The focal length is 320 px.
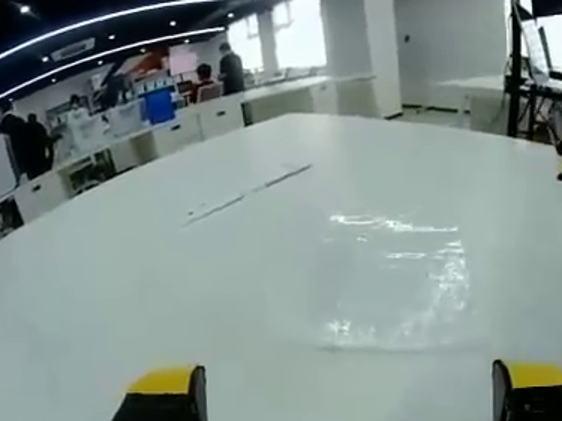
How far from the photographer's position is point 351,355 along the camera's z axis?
240 mm

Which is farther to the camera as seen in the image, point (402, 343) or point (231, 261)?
point (231, 261)

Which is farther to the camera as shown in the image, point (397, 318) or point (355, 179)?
point (355, 179)

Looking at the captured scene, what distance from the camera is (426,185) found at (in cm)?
50.0

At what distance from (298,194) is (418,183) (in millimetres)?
213

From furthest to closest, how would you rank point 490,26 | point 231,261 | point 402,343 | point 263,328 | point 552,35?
point 490,26 > point 552,35 > point 231,261 > point 263,328 > point 402,343

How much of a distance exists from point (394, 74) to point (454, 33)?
1.205 m

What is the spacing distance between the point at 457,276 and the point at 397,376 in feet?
0.458

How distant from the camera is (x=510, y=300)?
0.237m

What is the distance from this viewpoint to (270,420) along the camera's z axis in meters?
0.201

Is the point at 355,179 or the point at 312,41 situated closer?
the point at 355,179

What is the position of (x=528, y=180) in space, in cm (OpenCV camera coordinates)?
(44.0, -5.9, 44.4)

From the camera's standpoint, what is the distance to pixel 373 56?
388.7cm

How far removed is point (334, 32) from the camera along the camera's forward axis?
413.8 cm

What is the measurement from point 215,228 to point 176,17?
248.21 inches

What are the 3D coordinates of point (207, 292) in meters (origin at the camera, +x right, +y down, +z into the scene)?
(-0.089, 0.095, 0.359)

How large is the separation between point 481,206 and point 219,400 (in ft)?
1.394

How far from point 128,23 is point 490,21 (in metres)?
6.024

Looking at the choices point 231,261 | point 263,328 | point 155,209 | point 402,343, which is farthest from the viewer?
point 155,209

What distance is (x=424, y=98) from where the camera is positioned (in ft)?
14.832

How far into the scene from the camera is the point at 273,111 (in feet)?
9.834

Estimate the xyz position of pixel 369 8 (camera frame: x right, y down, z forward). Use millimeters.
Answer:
(1074, -2833, 3641)

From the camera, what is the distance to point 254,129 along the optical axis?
1211 mm
